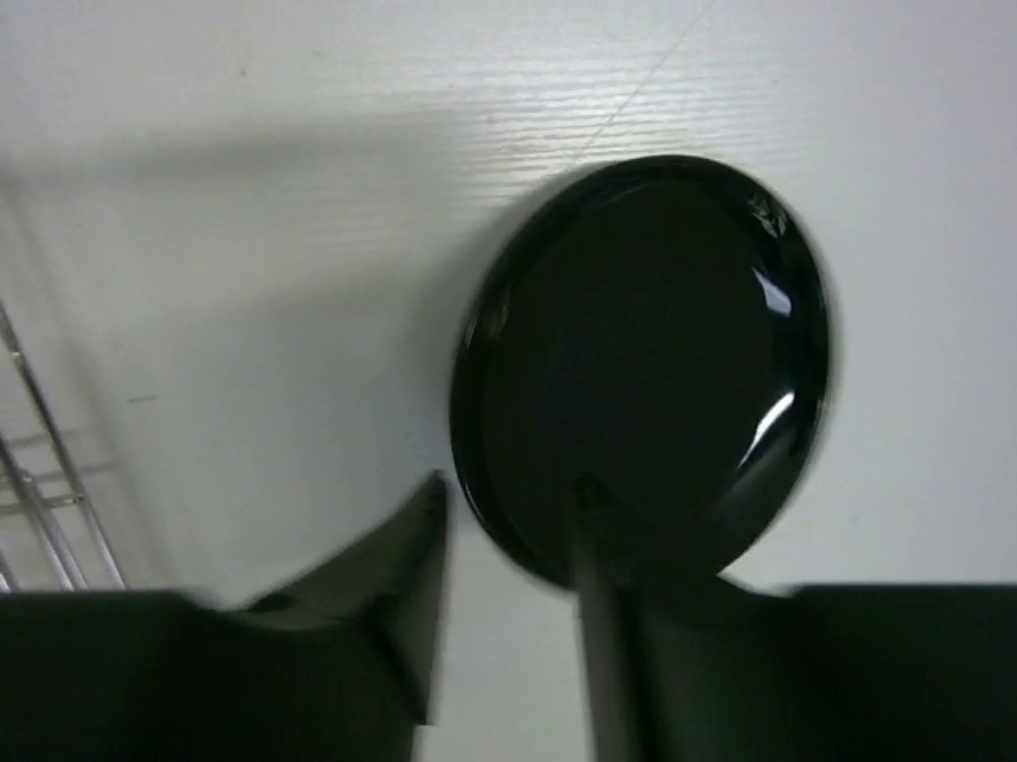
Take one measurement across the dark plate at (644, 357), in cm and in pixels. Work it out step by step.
Real size ≈ 13.4 cm
Edges: (455, 371), (827, 371)
Size in the image = 827 - 455 = 372 px
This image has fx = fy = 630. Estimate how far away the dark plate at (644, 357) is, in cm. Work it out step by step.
Depth = focal length · real size / size in the image = 630 · 13.4 / 372 = 22.7 cm
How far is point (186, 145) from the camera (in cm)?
19.0
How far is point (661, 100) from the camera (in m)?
0.20
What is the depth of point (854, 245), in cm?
22.4
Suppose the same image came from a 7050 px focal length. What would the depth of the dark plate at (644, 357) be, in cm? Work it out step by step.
Depth = focal length · real size / size in the image = 7050 · 13.4 / 372 = 254.0 cm
